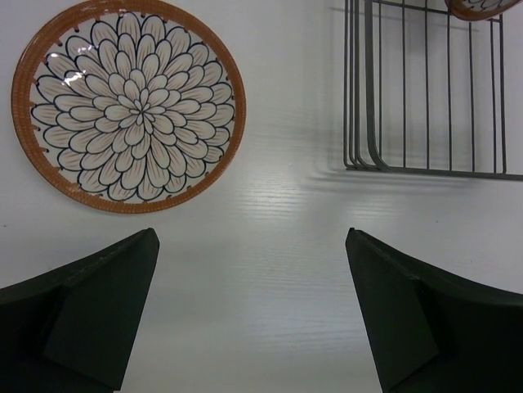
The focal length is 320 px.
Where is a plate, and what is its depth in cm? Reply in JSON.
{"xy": [127, 94], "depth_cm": 31.9}
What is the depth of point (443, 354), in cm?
6.9
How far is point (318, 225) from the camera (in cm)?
35.6
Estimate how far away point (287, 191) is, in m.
0.35
